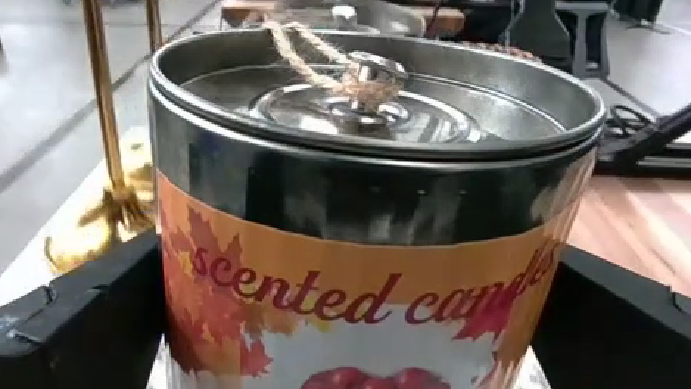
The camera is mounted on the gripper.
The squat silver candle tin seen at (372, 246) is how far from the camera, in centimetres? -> 6.0
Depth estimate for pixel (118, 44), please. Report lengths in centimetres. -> 358.6
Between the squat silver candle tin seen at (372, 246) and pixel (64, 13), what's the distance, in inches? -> 210.7
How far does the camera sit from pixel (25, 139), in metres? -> 2.275
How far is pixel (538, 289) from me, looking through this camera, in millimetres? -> 77
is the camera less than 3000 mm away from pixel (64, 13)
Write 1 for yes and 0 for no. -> 0
